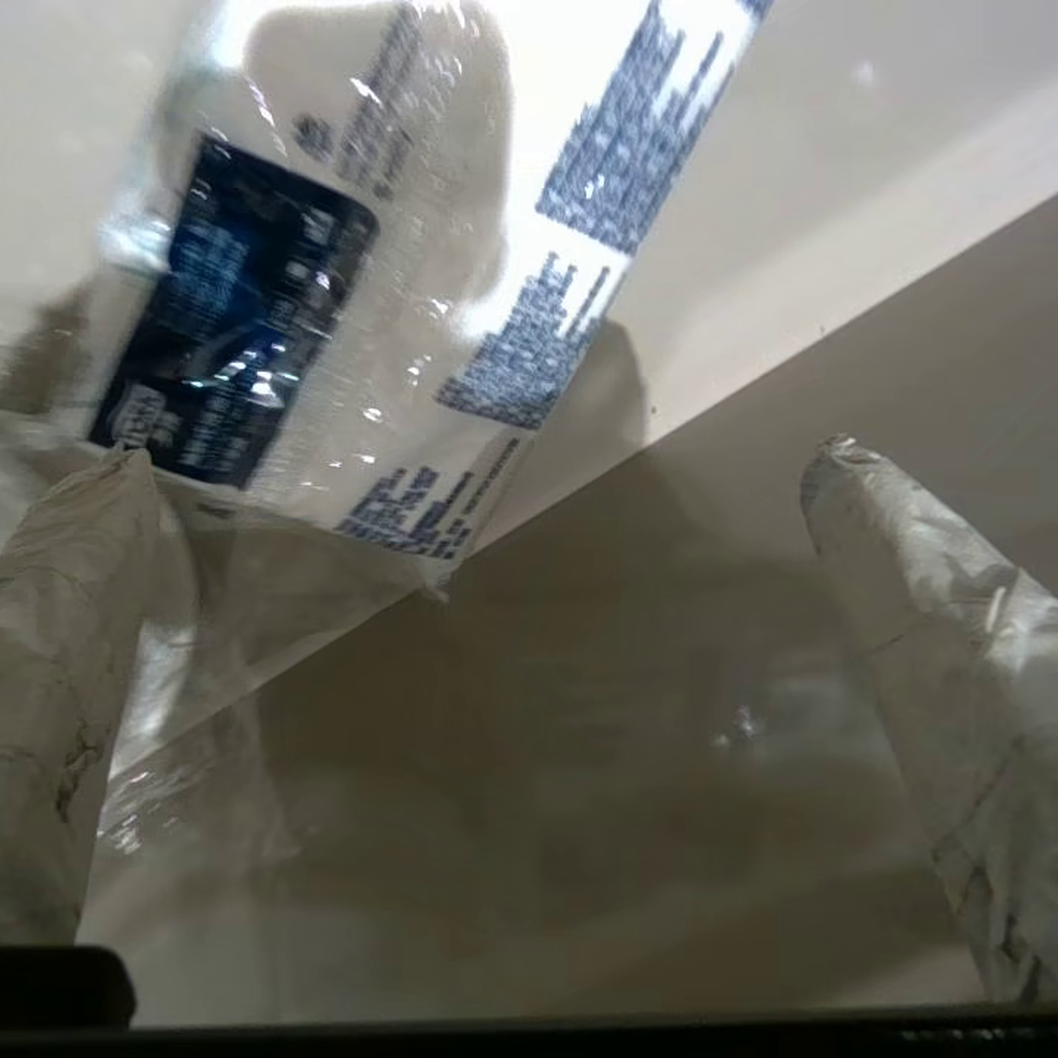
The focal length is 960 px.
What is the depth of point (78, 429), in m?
0.205
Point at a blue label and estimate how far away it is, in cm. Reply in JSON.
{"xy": [275, 237], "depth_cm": 19.1}
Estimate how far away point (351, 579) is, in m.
0.247
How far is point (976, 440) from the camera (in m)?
0.193
